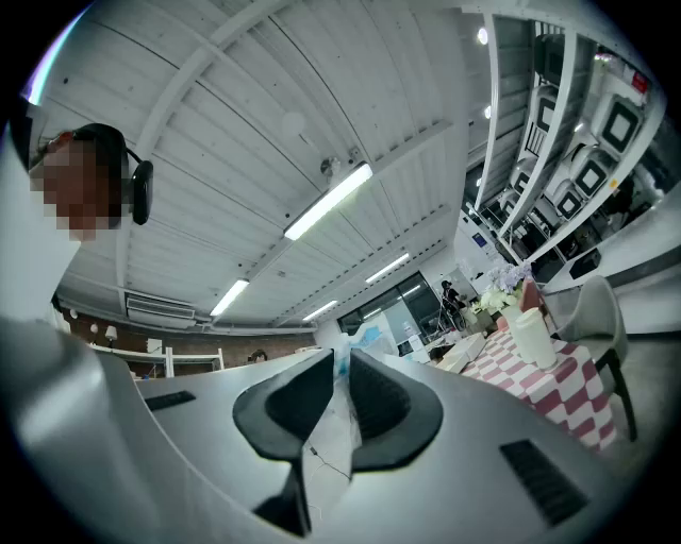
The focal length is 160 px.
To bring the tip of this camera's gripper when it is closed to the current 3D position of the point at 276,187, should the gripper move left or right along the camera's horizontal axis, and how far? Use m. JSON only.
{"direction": "left", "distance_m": 0.773}

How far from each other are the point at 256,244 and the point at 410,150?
2478mm

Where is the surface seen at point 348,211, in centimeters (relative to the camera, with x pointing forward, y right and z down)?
(243.0, 8.6, -91.9)

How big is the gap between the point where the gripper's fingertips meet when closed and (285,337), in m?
5.832

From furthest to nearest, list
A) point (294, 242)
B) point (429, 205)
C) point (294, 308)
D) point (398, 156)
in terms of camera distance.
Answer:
point (294, 308)
point (429, 205)
point (294, 242)
point (398, 156)

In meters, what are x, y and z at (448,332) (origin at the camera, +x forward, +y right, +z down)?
(4.141, 3.179, 1.869)

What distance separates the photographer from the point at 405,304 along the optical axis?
525.9cm

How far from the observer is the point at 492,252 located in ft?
12.754

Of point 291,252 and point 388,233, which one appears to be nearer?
point 291,252

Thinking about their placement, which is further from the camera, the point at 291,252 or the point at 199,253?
the point at 291,252

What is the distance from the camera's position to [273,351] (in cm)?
437.7

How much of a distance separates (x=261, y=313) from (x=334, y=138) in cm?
432.3

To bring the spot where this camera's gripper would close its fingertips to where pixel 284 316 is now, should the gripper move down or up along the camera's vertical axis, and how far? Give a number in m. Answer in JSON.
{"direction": "down", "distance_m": 1.355}

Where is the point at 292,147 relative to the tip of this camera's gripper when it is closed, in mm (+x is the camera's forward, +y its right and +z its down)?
(1251, -513, -1314)

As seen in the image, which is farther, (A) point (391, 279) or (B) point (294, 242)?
(A) point (391, 279)

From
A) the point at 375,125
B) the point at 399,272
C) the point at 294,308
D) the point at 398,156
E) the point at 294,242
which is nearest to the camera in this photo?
the point at 375,125

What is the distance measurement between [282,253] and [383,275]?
13.000ft

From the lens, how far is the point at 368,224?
2865 mm

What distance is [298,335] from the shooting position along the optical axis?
18.566 feet

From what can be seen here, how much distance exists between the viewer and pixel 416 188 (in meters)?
2.493

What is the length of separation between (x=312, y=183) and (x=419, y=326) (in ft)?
16.738

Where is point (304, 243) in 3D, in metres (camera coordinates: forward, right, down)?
(2.647, -0.646, -0.448)

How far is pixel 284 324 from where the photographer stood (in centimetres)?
506.7

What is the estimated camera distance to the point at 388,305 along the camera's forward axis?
5.572 m

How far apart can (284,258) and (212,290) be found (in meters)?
1.617

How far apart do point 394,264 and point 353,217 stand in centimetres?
176.8

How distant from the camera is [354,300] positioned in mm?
5960
